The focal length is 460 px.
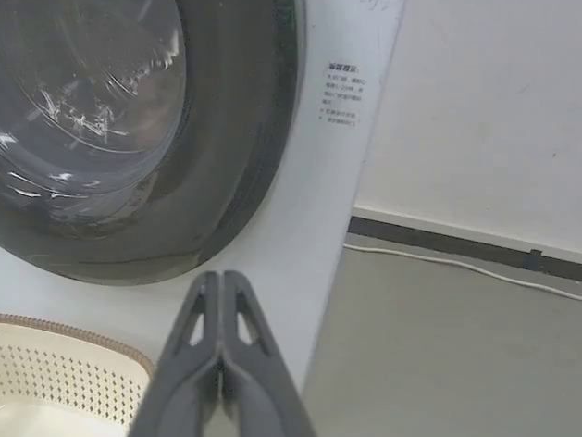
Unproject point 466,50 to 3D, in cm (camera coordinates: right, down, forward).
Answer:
(29.2, -28.3, 85.3)

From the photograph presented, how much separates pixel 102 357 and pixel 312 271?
0.29 metres

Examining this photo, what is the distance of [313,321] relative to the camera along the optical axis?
501mm

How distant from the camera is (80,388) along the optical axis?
564 millimetres

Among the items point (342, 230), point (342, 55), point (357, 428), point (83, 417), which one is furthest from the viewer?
point (357, 428)

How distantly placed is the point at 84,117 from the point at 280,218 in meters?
0.24

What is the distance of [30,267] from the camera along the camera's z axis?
22.02 inches

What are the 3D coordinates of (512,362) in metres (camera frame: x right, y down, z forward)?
(0.368, 0.244, 0.810)

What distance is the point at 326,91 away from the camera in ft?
1.23

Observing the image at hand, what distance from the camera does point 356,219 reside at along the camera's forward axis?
1.05 m

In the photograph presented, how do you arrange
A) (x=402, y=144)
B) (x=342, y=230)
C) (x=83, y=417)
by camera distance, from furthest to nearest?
(x=402, y=144) → (x=83, y=417) → (x=342, y=230)

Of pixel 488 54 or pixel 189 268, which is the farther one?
pixel 488 54

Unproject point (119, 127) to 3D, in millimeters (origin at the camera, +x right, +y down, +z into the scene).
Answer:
(-179, -97, 462)

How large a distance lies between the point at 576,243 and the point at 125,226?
911 millimetres

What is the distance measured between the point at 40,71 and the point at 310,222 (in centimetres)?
32.3

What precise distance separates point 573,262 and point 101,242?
3.060 feet

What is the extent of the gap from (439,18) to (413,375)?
0.59 metres

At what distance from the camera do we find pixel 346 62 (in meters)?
0.36

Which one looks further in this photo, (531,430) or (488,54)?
(488,54)

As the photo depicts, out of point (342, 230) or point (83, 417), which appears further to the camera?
point (83, 417)

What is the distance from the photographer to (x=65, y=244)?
45.6cm

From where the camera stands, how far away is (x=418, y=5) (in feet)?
2.73

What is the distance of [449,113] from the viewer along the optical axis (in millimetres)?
908
